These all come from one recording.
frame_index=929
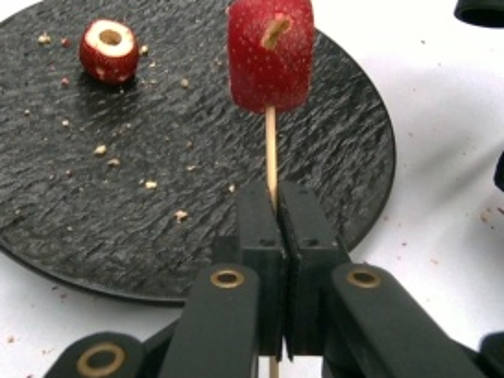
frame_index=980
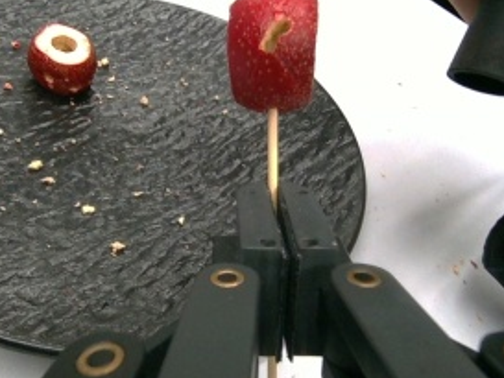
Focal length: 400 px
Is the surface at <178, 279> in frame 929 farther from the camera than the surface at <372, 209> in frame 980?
No.
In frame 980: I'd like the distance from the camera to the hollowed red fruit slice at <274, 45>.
9.1 centimeters.
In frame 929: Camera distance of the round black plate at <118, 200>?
16.2 centimeters.
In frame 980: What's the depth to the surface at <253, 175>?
18.3 centimeters.
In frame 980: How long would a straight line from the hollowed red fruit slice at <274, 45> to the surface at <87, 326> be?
9.1 centimeters.
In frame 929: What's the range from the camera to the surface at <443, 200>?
21.4 centimeters.
